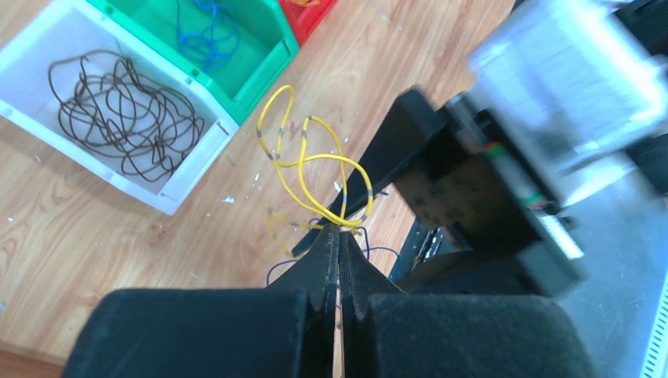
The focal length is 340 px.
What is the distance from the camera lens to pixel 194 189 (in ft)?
1.273

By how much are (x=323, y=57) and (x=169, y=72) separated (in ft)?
0.662

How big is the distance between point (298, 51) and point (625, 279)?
65.9 centimetres

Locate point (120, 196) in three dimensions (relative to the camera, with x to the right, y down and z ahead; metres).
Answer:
(-0.237, 0.004, 0.364)

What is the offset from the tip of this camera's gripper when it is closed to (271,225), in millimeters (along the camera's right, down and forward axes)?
(-82, 21, 262)

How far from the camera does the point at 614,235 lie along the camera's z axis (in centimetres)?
58.5

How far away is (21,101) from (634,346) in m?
0.905

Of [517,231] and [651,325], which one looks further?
[651,325]

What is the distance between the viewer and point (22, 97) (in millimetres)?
299

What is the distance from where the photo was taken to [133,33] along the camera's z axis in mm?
309

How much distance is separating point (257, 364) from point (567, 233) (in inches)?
5.59

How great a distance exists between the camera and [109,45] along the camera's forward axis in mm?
337

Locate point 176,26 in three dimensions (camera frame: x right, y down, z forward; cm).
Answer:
(-19.1, -19.4, 39.3)

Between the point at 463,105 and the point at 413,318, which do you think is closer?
the point at 413,318

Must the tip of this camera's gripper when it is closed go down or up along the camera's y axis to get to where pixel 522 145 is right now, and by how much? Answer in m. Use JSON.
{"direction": "up", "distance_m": 0.036}

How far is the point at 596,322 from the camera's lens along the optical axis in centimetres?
55.4

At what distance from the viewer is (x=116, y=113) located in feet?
1.189

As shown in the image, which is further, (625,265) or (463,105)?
(625,265)

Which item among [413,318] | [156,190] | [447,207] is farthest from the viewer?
[156,190]

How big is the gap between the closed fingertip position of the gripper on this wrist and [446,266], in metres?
0.065

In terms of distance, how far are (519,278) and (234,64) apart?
0.391m

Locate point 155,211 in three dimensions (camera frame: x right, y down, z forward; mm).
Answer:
(-204, 21, 373)

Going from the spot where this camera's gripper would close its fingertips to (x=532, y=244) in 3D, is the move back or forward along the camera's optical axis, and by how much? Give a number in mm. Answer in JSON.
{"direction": "back", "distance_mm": 21}

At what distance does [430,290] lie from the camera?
0.164 meters

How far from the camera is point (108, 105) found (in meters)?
0.361

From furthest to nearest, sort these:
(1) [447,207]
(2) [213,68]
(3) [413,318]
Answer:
(2) [213,68] > (1) [447,207] > (3) [413,318]

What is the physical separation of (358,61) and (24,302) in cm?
46.2
